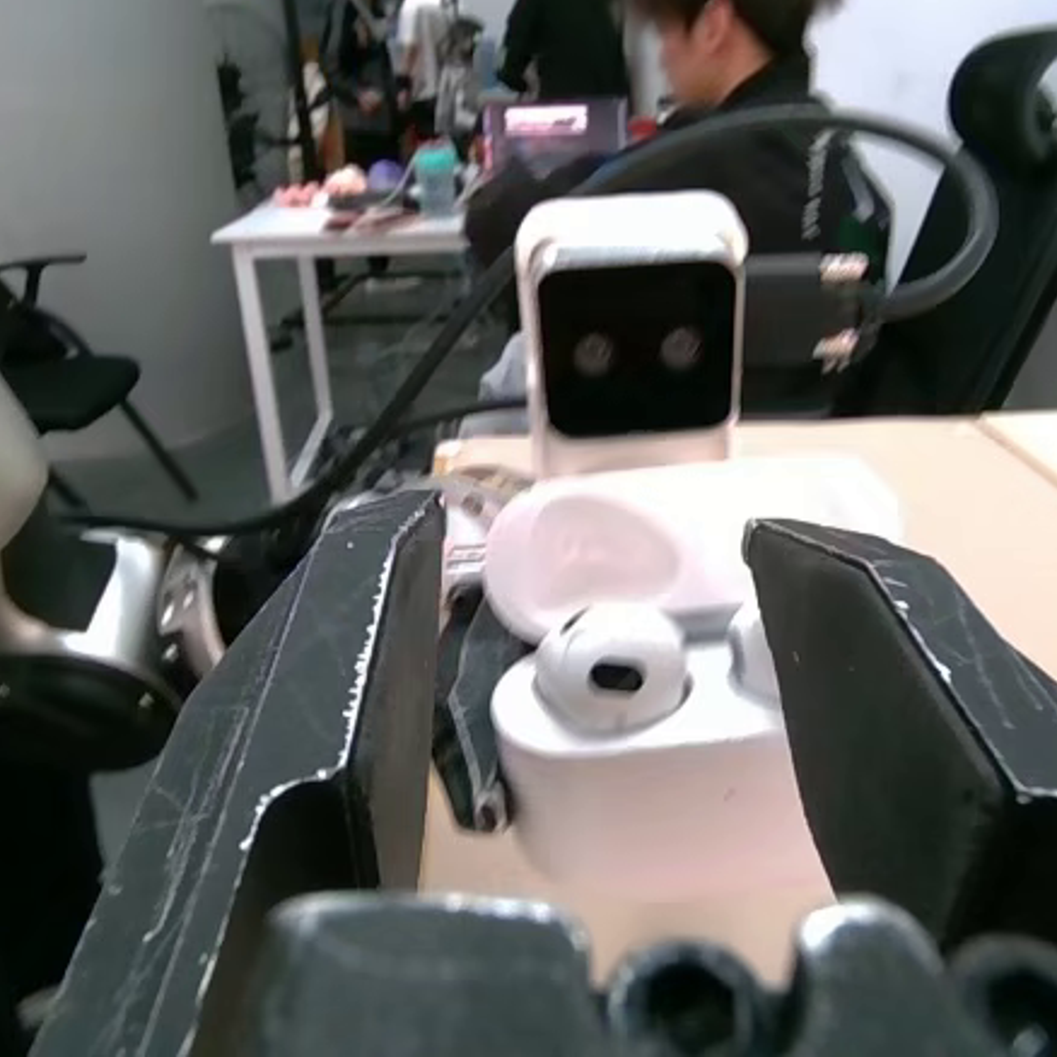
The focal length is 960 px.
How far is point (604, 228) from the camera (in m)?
0.186
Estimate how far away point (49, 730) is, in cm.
29.6
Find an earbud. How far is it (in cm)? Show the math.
Position in the image: (611, 676)
Endpoints: (536, 670), (686, 670)
Size in pixels = 686 - 536 = 150 px
True size ≈ 2.1 cm
Depth = focal length × true size / size in pixels = 960 × 2.1 / 150 = 13.4 cm
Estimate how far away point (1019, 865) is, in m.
0.061
